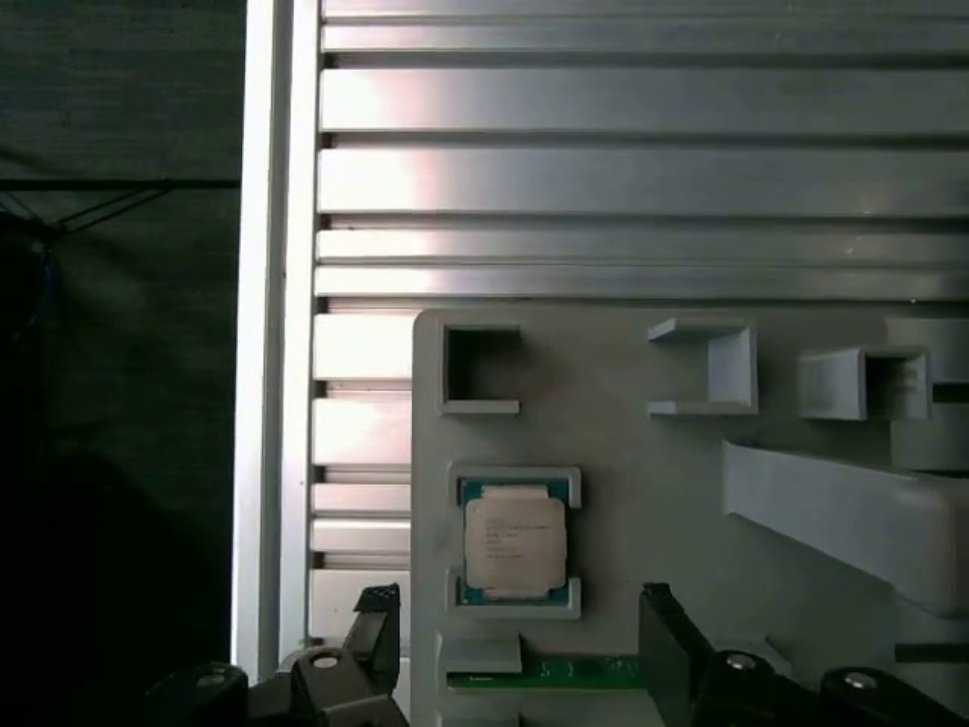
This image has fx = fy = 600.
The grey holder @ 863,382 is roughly 0.028 meters across.
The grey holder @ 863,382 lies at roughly 0.232 meters from the camera.
